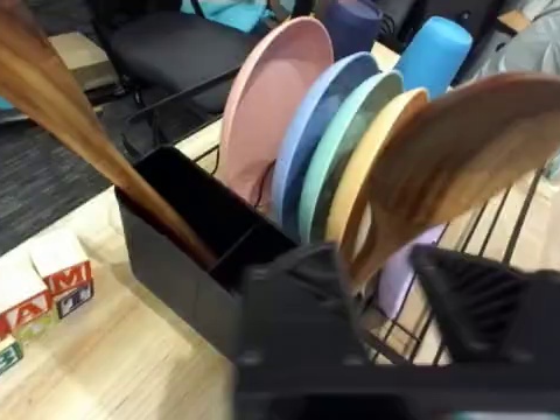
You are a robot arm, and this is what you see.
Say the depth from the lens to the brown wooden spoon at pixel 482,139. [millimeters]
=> 278 millimeters.
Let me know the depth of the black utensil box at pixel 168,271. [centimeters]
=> 26 centimeters.
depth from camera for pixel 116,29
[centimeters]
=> 128 centimeters.
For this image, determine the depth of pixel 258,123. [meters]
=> 0.38 meters.
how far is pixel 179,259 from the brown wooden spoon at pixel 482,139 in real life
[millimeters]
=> 206 millimeters.
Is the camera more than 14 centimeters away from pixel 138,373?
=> Yes.
